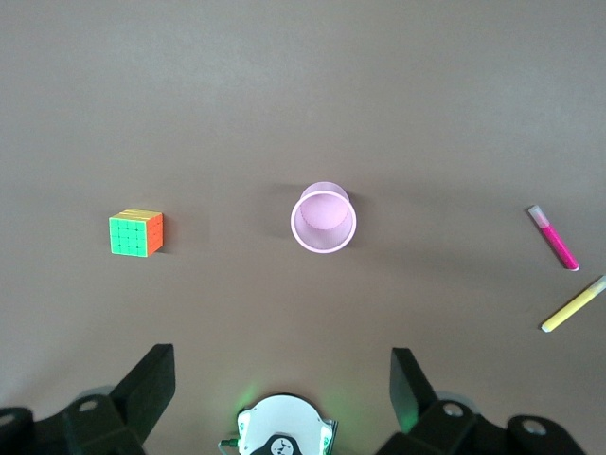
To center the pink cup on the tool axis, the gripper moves 36 millimetres right and 45 millimetres up.
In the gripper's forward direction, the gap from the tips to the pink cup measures 433 millimetres.
